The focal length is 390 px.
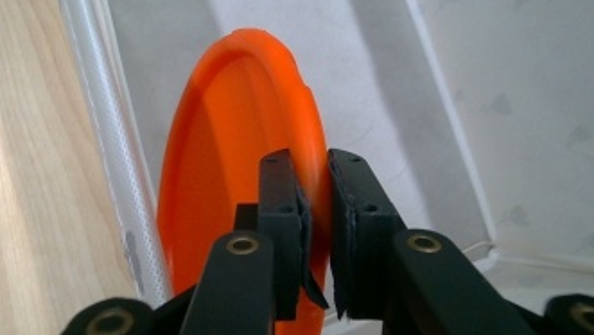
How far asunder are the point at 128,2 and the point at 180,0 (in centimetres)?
4.0

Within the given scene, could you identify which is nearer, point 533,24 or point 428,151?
point 533,24

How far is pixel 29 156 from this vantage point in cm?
26.3

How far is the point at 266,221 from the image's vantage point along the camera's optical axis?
0.077 metres

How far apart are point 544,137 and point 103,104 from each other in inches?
11.80

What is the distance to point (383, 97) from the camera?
34.5cm

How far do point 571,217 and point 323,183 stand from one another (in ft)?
0.890

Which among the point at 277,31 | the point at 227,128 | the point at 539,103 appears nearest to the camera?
the point at 227,128

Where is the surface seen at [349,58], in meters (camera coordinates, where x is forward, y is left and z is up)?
(0.341, -0.045, 0.096)

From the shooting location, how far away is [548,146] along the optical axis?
0.956ft

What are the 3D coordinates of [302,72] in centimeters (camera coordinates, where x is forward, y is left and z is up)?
(32.9, -0.4, 8.1)

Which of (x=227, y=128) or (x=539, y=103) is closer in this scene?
(x=227, y=128)

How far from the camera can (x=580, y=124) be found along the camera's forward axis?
0.266 metres

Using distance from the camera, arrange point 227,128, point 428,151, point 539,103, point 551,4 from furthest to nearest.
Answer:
point 428,151 > point 539,103 > point 551,4 > point 227,128

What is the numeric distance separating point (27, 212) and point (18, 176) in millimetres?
26

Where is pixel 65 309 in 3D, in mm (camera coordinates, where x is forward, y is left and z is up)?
(259, 157, -96)

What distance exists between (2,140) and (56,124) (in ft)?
0.118

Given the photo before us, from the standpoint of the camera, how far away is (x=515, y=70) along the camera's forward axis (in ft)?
0.976

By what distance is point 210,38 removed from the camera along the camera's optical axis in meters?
0.311

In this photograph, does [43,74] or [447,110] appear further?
[447,110]

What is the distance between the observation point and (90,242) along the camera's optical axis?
0.267 meters

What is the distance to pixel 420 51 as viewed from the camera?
14.19 inches

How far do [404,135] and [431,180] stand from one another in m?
0.046
